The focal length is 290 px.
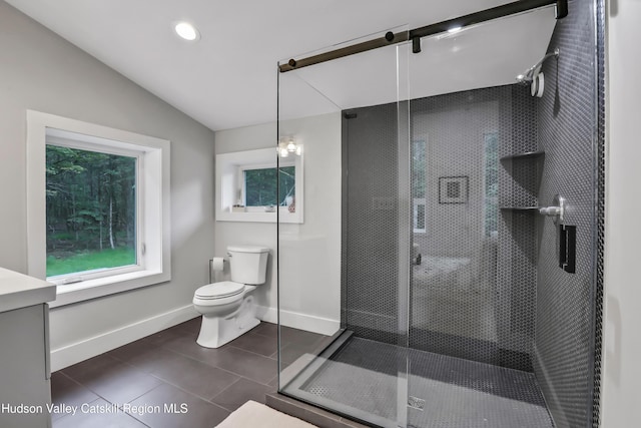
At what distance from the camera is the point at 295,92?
7.16ft

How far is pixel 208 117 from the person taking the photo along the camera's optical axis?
2943mm

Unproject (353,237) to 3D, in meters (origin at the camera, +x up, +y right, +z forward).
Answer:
(-0.19, 0.27, 2.44)

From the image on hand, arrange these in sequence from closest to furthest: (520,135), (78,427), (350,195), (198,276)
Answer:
(78,427), (520,135), (350,195), (198,276)

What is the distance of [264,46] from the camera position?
6.40 feet

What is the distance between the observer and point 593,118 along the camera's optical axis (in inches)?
39.2

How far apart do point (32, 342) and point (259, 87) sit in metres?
2.10

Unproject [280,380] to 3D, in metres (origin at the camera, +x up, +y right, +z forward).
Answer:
(-1.01, -0.24, 1.77)

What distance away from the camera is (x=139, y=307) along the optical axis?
2.55 m

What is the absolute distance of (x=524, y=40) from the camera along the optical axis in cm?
160

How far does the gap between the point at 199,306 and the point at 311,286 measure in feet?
3.01

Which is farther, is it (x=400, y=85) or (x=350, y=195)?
(x=350, y=195)

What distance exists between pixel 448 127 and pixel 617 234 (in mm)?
1378

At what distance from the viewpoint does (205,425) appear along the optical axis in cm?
153

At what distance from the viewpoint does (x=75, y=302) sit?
2.13 meters

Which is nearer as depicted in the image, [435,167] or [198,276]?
[435,167]

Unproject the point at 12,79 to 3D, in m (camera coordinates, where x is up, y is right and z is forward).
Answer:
(0.84, -1.92, 1.82)

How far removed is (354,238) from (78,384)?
2.11 meters

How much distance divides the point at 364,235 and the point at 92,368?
219 cm

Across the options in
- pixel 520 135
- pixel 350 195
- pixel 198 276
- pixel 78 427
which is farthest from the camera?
pixel 198 276

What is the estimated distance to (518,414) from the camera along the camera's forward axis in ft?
5.13

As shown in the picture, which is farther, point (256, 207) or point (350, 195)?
point (256, 207)

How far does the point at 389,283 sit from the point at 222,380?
1.35 metres
